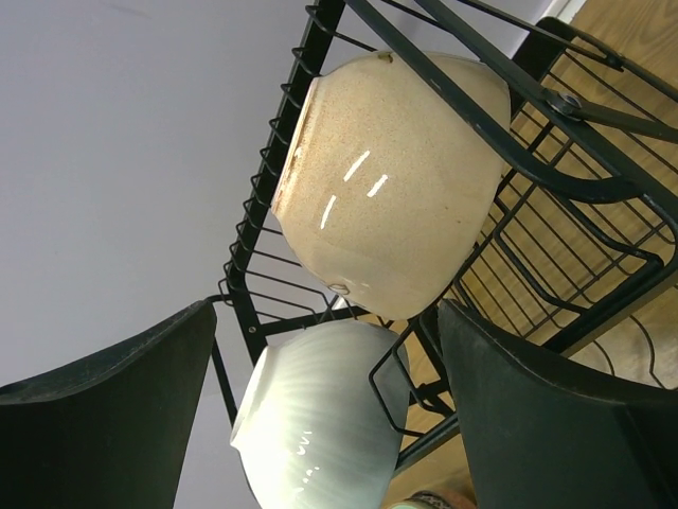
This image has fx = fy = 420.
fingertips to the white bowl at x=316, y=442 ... 72 mm.
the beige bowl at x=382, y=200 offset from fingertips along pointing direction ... 24 mm.
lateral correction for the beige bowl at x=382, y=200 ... Right 20 mm.
